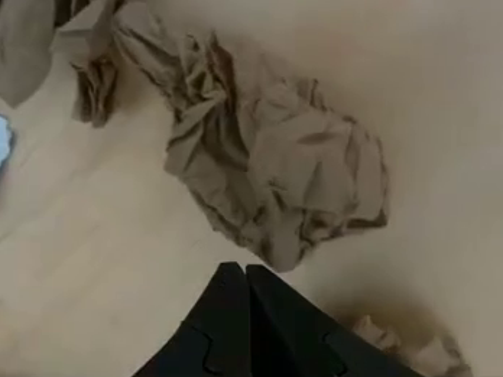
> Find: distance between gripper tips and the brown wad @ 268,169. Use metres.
about 0.028 m
